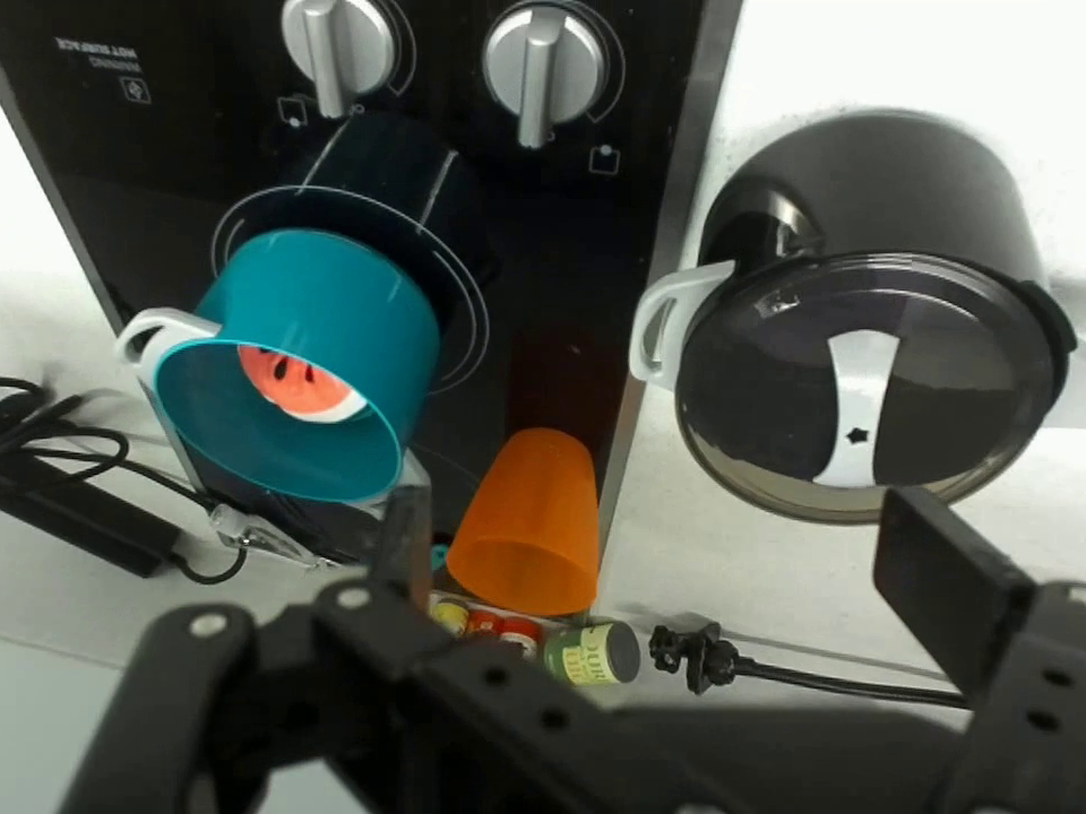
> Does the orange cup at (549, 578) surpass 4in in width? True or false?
false
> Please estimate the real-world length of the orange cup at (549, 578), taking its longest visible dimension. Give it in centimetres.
Roughly 10.0cm.
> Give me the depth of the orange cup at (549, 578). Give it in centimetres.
The orange cup at (549, 578) sits about 45.5cm away.
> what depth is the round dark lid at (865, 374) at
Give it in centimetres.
That's 25.2cm.
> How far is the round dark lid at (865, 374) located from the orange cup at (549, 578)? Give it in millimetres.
About 242mm apart.
